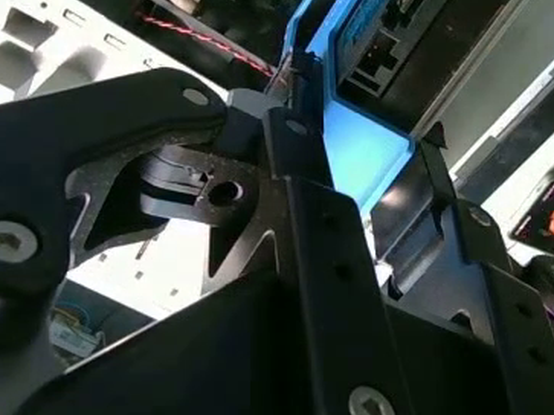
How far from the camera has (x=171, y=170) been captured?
0.105 metres

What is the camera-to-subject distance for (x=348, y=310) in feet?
0.255

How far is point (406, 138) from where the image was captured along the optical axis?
14.2 centimetres

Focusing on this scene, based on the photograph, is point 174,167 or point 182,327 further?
point 174,167

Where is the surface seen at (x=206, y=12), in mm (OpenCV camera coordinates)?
(-39, -110, 336)

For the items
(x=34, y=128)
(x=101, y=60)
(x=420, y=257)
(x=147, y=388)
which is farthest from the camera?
(x=101, y=60)

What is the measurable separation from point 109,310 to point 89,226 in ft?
5.904

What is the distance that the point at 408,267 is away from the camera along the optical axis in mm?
127

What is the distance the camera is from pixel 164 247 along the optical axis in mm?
608

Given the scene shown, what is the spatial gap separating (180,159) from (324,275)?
0.121ft

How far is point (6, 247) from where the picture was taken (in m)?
0.070

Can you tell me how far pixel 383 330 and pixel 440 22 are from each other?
85mm

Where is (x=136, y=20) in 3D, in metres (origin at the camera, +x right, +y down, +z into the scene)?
(-0.072, -0.096, 0.307)

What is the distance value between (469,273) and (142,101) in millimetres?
63

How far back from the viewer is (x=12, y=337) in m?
0.070

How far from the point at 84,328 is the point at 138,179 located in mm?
1875

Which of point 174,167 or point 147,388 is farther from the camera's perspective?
point 174,167

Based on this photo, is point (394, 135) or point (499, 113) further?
point (499, 113)

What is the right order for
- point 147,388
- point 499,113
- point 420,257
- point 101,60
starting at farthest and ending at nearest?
point 101,60, point 499,113, point 420,257, point 147,388

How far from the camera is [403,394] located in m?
0.070

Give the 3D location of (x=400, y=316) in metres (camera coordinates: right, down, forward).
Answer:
(0.018, 0.016, 0.089)

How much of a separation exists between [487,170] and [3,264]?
300mm

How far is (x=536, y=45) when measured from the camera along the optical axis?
0.341m
